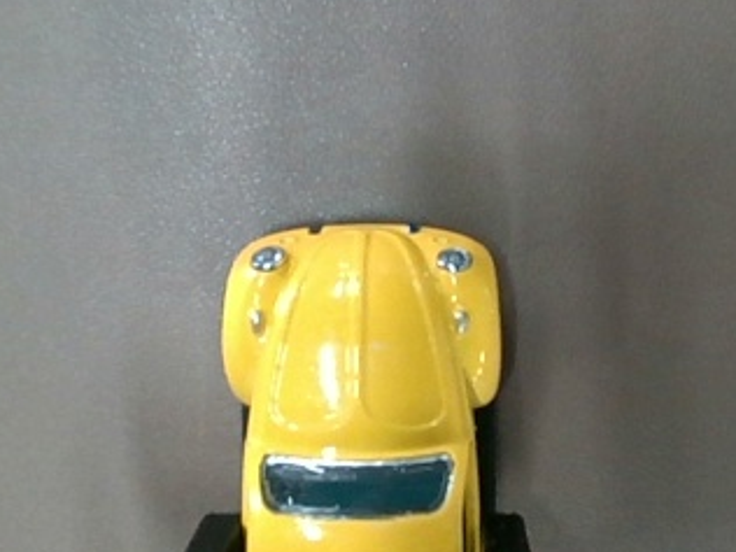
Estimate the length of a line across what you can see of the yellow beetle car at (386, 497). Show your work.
True size ≈ 3.7 cm
Edge pixels: (243, 497), (478, 497)
Apparent size = 478 − 243 = 235 px
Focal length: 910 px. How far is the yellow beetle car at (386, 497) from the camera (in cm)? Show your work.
Distance = focal length × true size / apparent size = 910 × 3.7 / 235 = 14.3 cm
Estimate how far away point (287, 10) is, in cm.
15.8
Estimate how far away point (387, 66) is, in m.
0.158
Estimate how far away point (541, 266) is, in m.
0.161
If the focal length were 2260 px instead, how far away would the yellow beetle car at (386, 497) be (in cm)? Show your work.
Distance = focal length × true size / apparent size = 2260 × 3.7 / 235 = 35.6 cm
